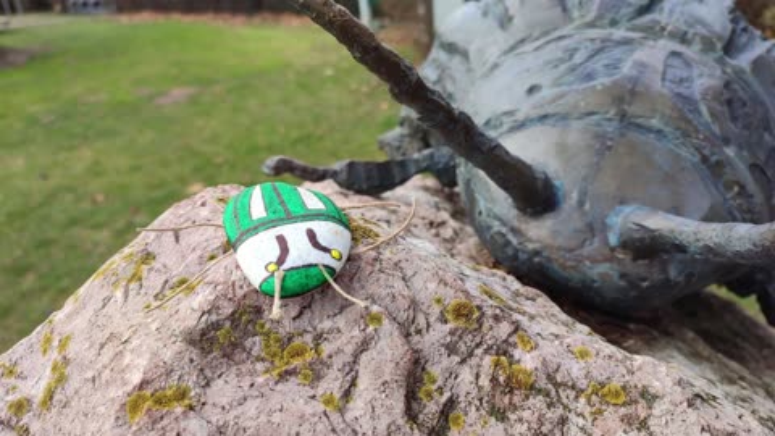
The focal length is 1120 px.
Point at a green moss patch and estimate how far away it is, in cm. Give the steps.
Pixel: (159, 401)
Edges: (126, 409), (189, 394)
Apparent size = √((189 − 126)² + (409 − 394)²) = 65 px
Physical size ≈ 2.7 cm
Distance = focal length × physical size ÷ apparent size = 1120 × 2.7 ÷ 65 = 46.5 cm
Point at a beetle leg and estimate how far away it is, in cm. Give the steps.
Pixel: (370, 170)
Edges: (265, 171), (454, 168)
Apparent size = √((454 − 265)² + (171 − 168)²) = 189 px
Physical size ≈ 11.6 cm
Distance = focal length × physical size ÷ apparent size = 1120 × 11.6 ÷ 189 = 68.7 cm
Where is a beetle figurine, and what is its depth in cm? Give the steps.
Pixel: (286, 238)
Edges: (226, 205), (341, 267)
Apparent size = √((341 − 226)² + (267 − 205)²) = 131 px
Physical size ≈ 5.7 cm
Distance = focal length × physical size ÷ apparent size = 1120 × 5.7 ÷ 131 = 48.7 cm
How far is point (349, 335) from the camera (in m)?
0.485
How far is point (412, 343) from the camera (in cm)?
49.2
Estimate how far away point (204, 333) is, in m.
0.481
